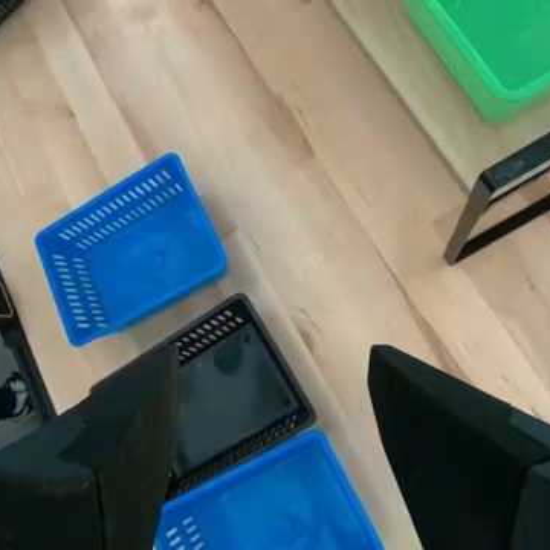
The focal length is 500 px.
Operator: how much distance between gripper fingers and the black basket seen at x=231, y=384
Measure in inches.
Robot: 13.1 in
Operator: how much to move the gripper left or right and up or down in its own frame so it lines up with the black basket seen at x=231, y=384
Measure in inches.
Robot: 0.6 in left; 7.2 in down
